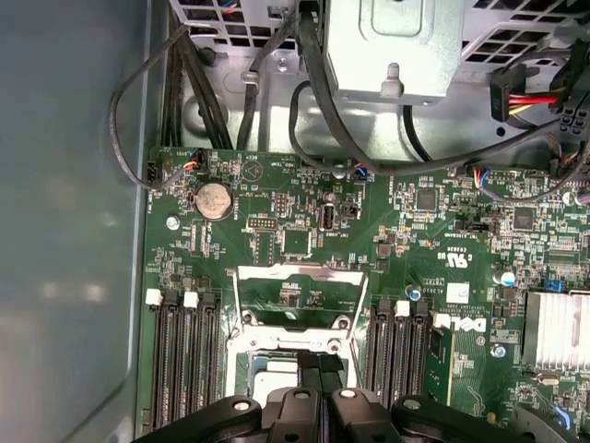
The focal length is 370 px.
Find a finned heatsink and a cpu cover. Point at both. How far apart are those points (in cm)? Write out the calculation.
Finned heatsink: at (558, 327), depth ≈ 19.9 cm
Cpu cover: at (297, 271), depth ≈ 21.0 cm
Difference in the image plane ≈ 14.7 cm
Depth difference = 21.0 - 19.9 = 1.1 cm
Straight-line distance = √(difference in the image plane² + depth difference²) = √(14.7² + 1.1²) = 14.7 cm
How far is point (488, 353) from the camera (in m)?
0.21
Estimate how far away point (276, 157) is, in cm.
21.1
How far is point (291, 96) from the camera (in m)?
0.22
